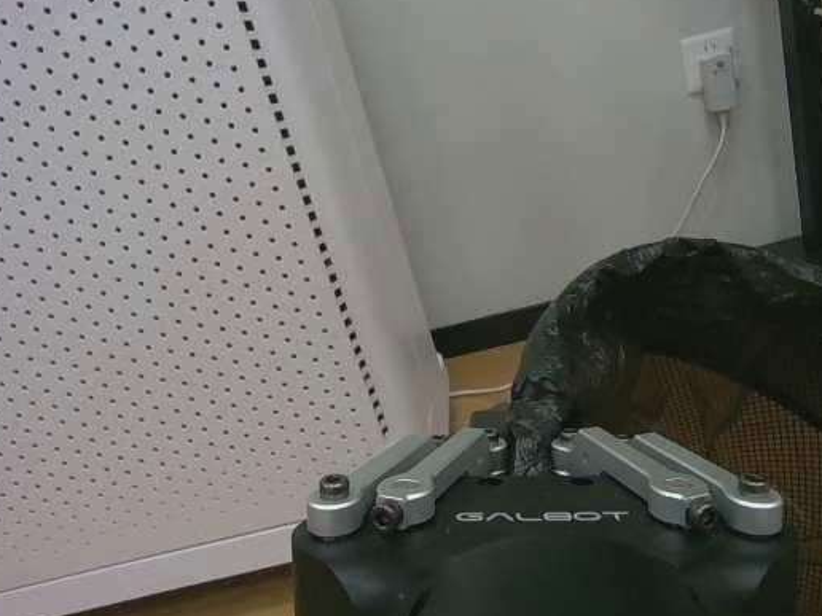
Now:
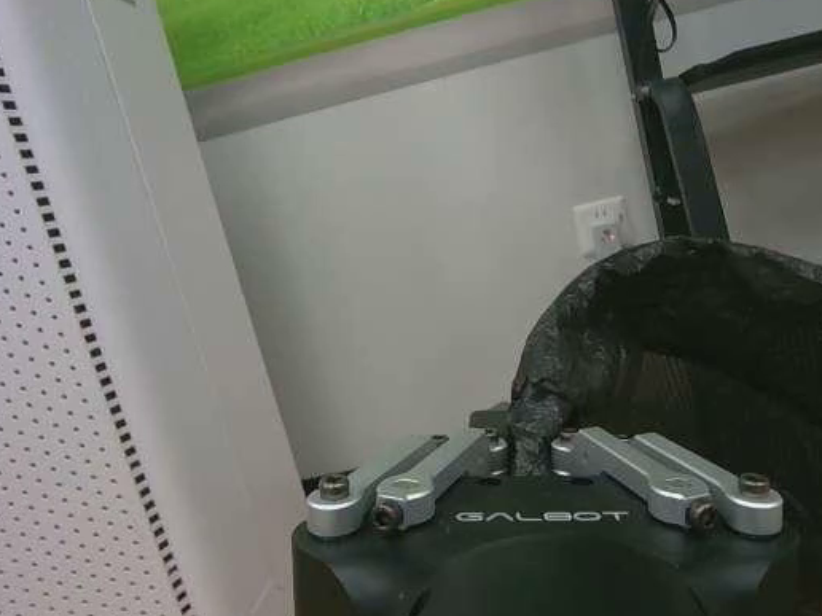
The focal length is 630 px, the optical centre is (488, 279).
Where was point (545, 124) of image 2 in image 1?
out of view
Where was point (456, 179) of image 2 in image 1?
[558, 9]
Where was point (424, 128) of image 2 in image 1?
out of view
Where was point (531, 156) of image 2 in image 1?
out of view
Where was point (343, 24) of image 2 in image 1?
out of view
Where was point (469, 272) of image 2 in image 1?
[568, 114]
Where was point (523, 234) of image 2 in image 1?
[627, 71]
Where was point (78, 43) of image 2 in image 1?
out of view
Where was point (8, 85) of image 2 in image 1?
out of view
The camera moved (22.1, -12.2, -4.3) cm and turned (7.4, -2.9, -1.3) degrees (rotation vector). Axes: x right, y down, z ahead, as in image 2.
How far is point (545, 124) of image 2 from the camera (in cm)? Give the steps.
In image 1: out of view, so can't triangulate
Depth ≈ 103.0 cm
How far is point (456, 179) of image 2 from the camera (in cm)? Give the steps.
In image 1: (558, 9)
Lens distortion: small
Without the rotation = (558, 9) rotated by (-7.4, 2.9, 1.3) degrees = (592, 101)
Parallax in x = 592 − 456 = 136 px
Pixels from centre = 592 − 488 = 104 px
Depth = (focal length × move right − pixels from centre × move ahead) / parallax = (630 × 22.1 − 104 × (-4.3)) / 136 = (13923 − (-447.2)) / 136 = 14370.2 / 136 = 105.7 cm
